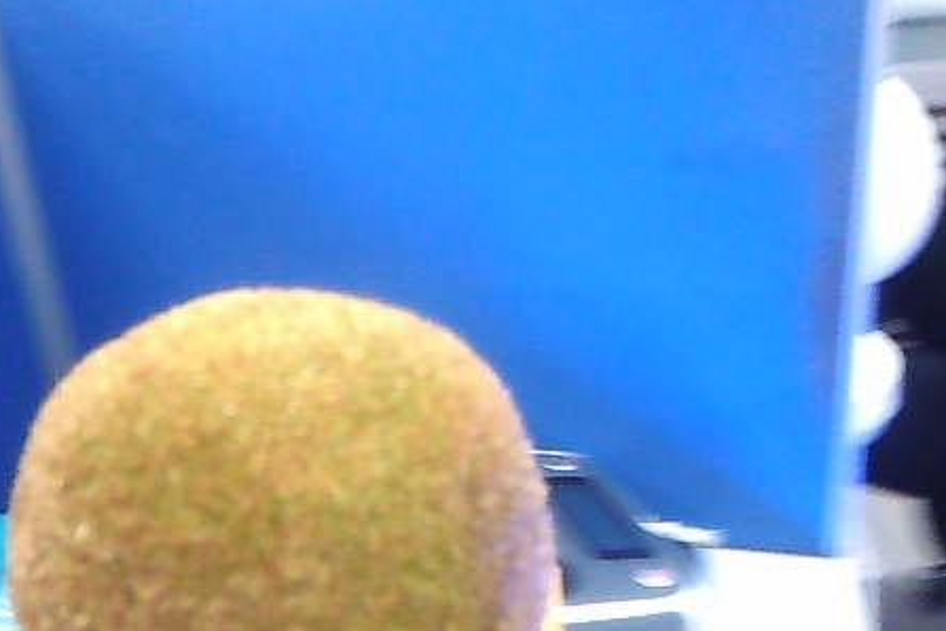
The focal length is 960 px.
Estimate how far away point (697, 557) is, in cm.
59.9
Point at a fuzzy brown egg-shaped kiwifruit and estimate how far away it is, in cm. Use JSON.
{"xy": [280, 534], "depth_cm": 7.5}
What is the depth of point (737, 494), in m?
0.634
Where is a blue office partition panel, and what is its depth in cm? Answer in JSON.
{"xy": [445, 159], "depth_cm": 61.3}
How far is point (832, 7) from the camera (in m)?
0.503
